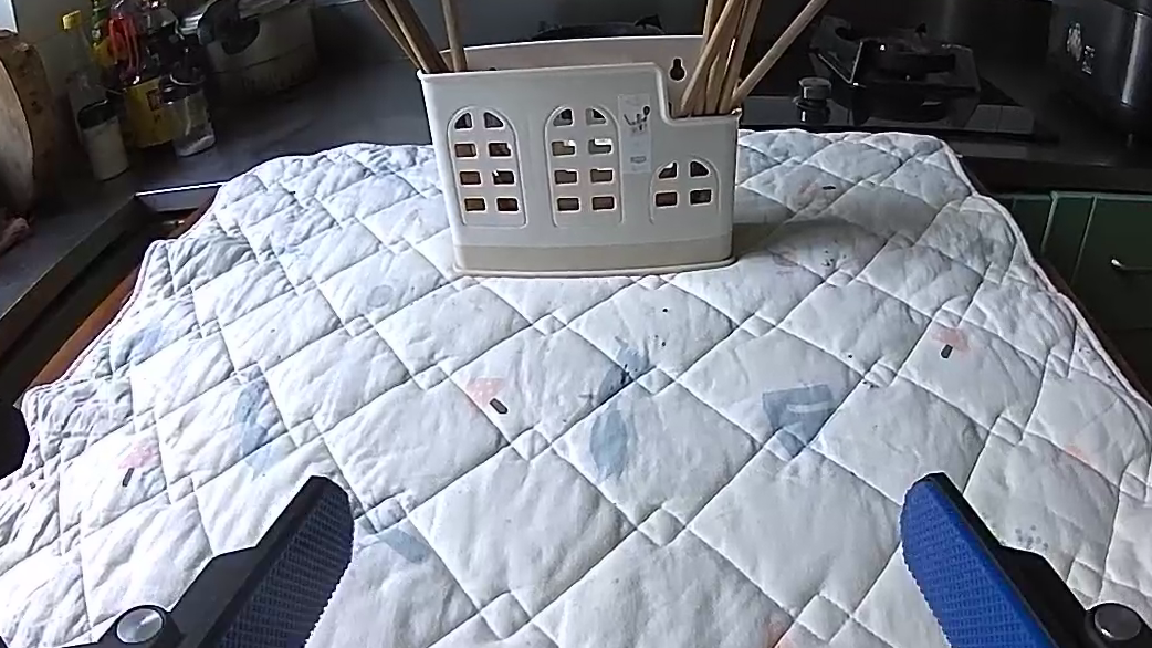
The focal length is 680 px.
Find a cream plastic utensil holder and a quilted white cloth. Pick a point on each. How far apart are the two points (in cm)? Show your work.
Cream plastic utensil holder: pixel (571, 166), depth ≈ 41.5 cm
Quilted white cloth: pixel (626, 500), depth ≈ 29.9 cm
Difference across the image ≈ 17.5 cm
Depth difference = 41.5 - 29.9 = 11.6 cm
Total distance = sqrt(difference across the image^2 + depth difference^2) = sqrt(17.5^2 + 11.6^2) = 21.0 cm
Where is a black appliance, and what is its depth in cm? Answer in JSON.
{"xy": [1142, 51], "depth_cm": 66.6}
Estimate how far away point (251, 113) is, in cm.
94.8
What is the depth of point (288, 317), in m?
0.428
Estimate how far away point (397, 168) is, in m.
0.639
